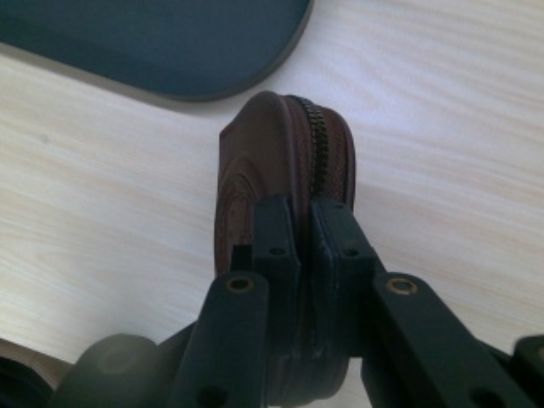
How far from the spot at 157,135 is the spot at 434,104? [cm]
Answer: 17.7cm
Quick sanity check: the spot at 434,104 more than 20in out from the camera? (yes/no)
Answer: No
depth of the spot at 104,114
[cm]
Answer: 24.0cm
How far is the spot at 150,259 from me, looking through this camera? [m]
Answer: 0.252m
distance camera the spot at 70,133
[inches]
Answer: 9.5in
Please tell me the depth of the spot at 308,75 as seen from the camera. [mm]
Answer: 231mm
